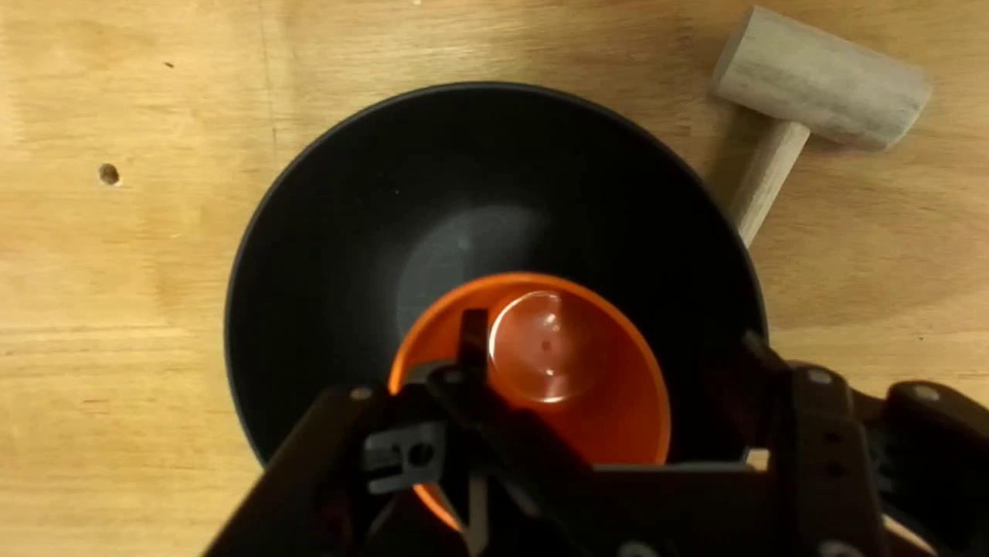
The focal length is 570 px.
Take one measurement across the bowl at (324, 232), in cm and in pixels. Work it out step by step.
Physical size ≈ 15.5 cm
Edge pixels: (225, 300), (712, 202)
Size in pixels = √((712 − 225)² + (300 − 202)²) = 497 px
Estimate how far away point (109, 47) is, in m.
0.241
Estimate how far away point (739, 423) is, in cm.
14.7
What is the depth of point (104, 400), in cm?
27.7
